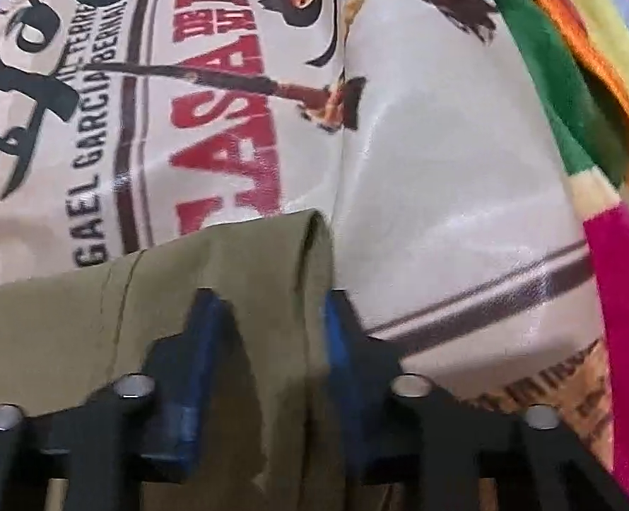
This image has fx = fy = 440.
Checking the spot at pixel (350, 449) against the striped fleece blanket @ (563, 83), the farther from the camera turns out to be the striped fleece blanket @ (563, 83).
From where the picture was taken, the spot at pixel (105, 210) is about 14.2 cm away.
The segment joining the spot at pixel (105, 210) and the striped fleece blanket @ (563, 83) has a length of 19.8 cm.
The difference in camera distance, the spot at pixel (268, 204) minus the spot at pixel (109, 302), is 2.7 cm.
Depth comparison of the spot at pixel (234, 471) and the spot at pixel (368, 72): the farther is the spot at pixel (368, 72).
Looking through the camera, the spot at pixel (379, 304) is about 12.7 cm away.
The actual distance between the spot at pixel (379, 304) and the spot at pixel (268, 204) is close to 5.1 cm.
